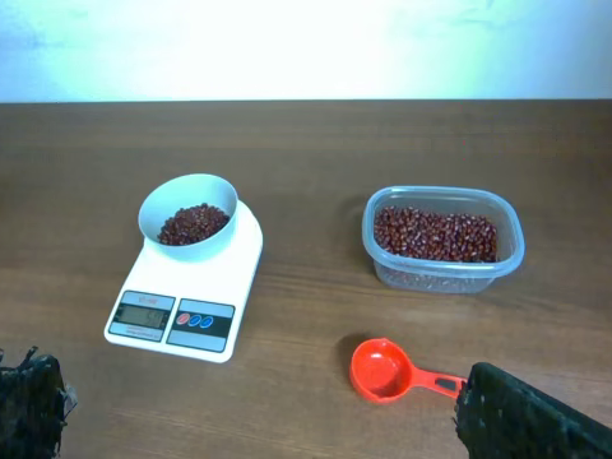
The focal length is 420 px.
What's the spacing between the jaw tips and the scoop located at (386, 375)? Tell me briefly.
35.2cm, roughly.
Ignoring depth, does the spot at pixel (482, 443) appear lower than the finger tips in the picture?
Yes.
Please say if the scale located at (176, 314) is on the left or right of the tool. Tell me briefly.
Left, that's it.
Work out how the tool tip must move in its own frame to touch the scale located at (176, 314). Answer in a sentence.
It's 10.7cm to the left, 21.5cm down and 31.8cm forward in the gripper's frame.
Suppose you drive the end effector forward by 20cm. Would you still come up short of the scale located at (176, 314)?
Yes
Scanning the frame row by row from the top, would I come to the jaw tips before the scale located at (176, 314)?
No.
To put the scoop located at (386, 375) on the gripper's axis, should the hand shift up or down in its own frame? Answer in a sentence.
The gripper should go down.
